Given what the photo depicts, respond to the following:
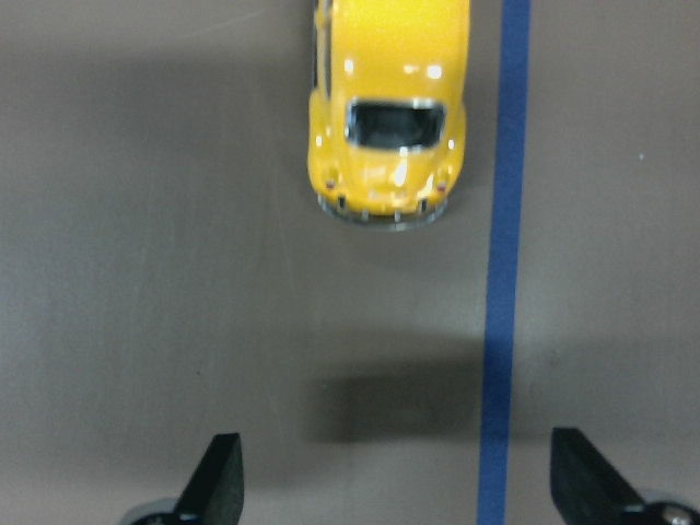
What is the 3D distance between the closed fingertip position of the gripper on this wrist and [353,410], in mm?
23

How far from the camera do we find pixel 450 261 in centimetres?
18.0

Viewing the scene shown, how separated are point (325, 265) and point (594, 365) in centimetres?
10.5

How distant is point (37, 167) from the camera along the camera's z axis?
16.9 cm

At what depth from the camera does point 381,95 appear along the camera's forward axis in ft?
0.43

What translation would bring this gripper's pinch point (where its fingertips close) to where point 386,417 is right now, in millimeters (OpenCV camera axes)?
(-1, -3, 19)

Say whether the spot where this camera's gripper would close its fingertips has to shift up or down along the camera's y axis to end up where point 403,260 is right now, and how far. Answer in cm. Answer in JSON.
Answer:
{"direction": "up", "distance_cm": 5.9}

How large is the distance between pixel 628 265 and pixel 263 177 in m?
0.14

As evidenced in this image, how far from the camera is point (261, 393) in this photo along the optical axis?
176 mm

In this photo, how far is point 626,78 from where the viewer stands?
18.2 centimetres

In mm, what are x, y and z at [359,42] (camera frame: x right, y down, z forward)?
(1, -56, 130)

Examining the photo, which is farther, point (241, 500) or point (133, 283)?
point (133, 283)

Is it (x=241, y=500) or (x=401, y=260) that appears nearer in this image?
(x=241, y=500)

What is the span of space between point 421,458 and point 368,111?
4.78 inches

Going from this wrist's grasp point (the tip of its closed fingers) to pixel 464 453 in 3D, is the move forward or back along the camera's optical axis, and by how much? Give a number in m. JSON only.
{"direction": "forward", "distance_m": 0.021}

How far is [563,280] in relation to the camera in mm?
183

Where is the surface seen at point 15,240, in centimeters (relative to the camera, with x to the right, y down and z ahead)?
(-11.3, -0.7, 16.9)

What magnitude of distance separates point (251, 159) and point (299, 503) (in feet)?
0.40

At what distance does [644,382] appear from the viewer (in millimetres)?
186

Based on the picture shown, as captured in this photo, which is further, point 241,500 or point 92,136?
point 92,136

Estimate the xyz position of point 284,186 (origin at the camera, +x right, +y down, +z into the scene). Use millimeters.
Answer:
(-24, -26, 175)

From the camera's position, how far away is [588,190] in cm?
18.3

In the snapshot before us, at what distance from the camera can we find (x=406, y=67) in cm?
13.0

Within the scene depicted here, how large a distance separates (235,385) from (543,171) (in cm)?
13.2

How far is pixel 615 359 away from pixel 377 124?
12.5 centimetres
